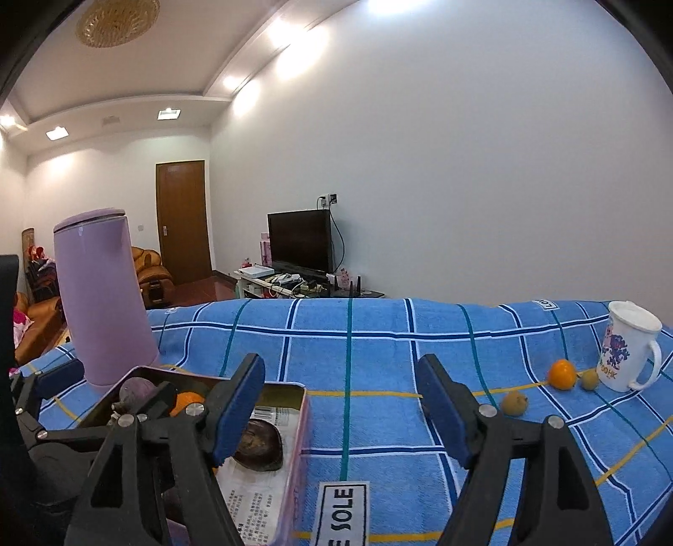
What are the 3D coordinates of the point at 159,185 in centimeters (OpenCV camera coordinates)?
(-286.4, -167.0, 311.7)

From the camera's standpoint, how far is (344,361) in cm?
29.4

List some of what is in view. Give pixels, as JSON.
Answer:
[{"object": "mug", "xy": [626, 348]}]

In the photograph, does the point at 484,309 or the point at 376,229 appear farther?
the point at 376,229

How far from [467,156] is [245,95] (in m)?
2.961

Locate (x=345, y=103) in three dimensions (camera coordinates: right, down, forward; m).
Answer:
(0.038, -1.305, 1.469)

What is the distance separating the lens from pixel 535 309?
0.984ft

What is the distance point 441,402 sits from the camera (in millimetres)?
86

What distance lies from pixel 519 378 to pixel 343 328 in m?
0.236

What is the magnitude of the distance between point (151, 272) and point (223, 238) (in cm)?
124.6

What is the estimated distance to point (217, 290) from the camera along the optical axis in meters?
3.383

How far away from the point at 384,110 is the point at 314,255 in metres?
1.120

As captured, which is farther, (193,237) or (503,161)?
(193,237)

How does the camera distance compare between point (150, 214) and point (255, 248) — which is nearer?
point (255, 248)

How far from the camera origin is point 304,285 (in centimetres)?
174.5

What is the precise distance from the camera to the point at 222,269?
3.802 meters

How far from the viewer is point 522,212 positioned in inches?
36.31

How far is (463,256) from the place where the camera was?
3.936 feet
